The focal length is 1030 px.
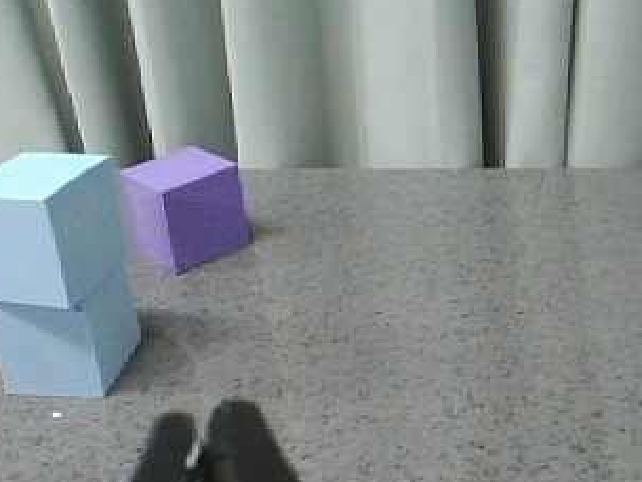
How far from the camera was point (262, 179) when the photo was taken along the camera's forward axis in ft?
2.67

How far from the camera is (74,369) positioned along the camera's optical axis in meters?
0.55

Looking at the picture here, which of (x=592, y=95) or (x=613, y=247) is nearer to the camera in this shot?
(x=613, y=247)

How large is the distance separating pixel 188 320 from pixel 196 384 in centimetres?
7.1

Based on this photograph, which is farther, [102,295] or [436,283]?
[436,283]

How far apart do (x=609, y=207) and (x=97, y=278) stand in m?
0.35

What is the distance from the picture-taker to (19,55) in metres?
0.86

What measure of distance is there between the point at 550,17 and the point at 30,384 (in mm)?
428

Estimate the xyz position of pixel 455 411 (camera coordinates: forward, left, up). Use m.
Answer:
(0.513, -0.064, -0.081)

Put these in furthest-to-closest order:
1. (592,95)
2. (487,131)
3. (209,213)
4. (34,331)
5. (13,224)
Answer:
(487,131)
(592,95)
(209,213)
(34,331)
(13,224)

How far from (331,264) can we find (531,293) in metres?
0.13

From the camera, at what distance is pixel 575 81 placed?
2.479 ft

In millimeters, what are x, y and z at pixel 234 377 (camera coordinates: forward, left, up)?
(558, 46, -74)

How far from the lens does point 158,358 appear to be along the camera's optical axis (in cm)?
58.3

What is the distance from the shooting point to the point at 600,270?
629mm

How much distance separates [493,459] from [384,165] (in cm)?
38.1

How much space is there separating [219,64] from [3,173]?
0.36 m

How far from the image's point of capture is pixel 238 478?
9.5 cm

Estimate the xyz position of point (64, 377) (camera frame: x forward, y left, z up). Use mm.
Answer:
(550, 138, -74)

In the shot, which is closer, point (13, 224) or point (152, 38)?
point (13, 224)

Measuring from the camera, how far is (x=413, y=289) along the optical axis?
2.066ft

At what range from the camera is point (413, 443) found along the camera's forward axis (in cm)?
49.3

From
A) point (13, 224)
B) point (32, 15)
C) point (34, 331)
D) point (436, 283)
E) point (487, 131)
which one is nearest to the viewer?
point (13, 224)
